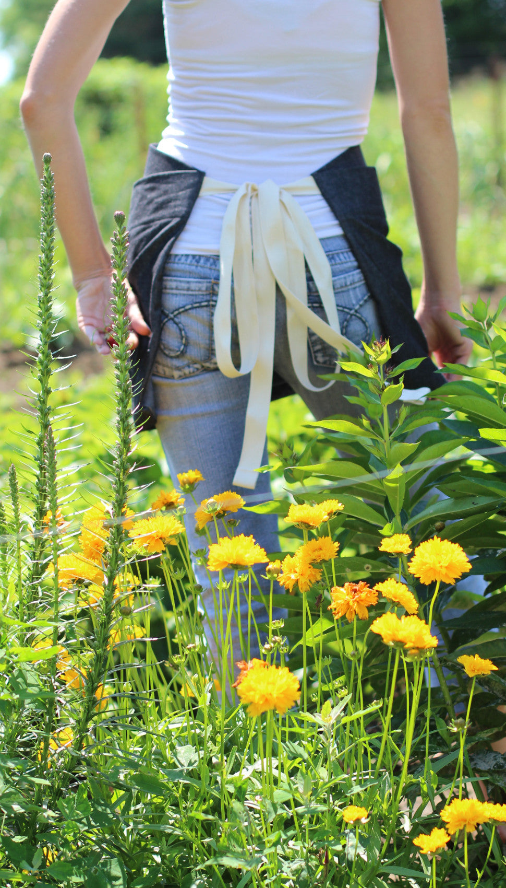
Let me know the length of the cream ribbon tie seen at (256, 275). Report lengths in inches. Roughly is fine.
Approx. 17 inches
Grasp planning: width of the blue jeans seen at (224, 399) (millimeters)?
Approx. 298 millimeters
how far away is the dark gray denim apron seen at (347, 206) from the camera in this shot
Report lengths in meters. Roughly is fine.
Approx. 1.71 meters
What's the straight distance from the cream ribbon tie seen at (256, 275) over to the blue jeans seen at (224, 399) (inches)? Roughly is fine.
Approx. 7 inches
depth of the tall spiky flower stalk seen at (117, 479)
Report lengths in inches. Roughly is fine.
Approx. 52 inches
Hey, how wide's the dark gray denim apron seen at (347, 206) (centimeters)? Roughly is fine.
Approx. 39 centimeters
